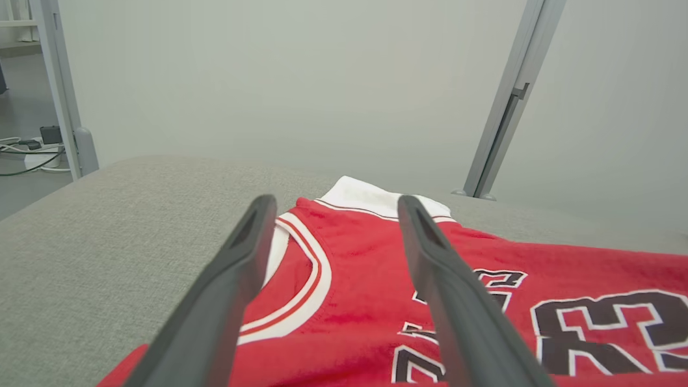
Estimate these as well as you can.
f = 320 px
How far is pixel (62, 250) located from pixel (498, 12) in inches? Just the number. 28.4
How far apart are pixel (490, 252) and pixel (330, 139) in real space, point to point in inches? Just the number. 19.6
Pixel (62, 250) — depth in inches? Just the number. 10.6
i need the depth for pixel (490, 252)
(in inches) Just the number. 11.4
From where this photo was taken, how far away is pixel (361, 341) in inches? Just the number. 7.7
